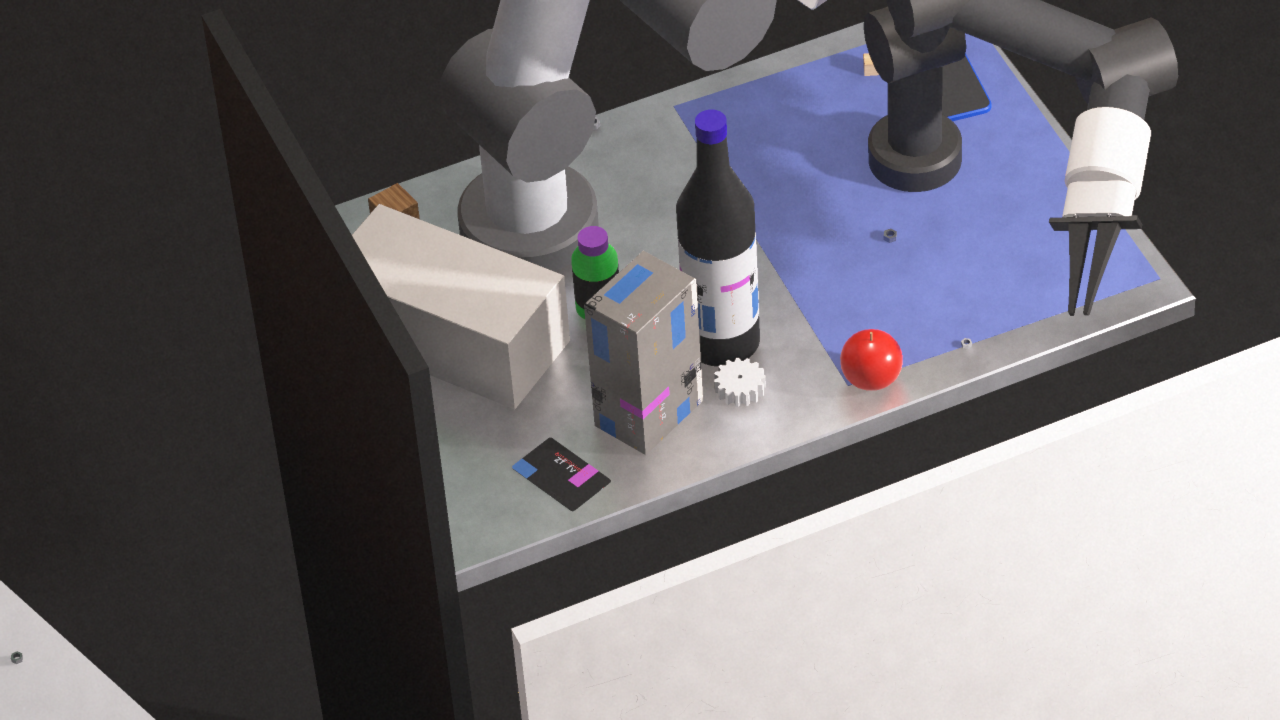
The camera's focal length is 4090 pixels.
[request] How much further from the camera does the surface at (x=1099, y=6) appear to be than the bottle at (x=719, y=247)? No need to be exact. Tell me briefly.
[reply] 1.7 m, approximately.
[request] What's the distance from my viewpoint to the card at (x=561, y=474)? No need to be exact. Tell me briefly.
[reply] Roughly 4.0 m.
[request] How far is the bottle at (x=719, y=247) to the surface at (x=404, y=244)? No need to be exact. Tell me briefly.
[reply] Approximately 0.3 m.
[request] I'm wondering how far the surface at (x=708, y=302) is from the box at (x=468, y=304). No need to be exact. Tell me briefly.
[reply] Somewhere around 0.2 m.
[request] camera to the box at (x=468, y=304) distance pls
No need to be exact. Tell me briefly.
[reply] Close to 4.0 m.
[request] How far off is the surface at (x=556, y=414) from the surface at (x=1099, y=6)? No need to be exact. Tell me briefly.
[reply] roughly 1.9 m
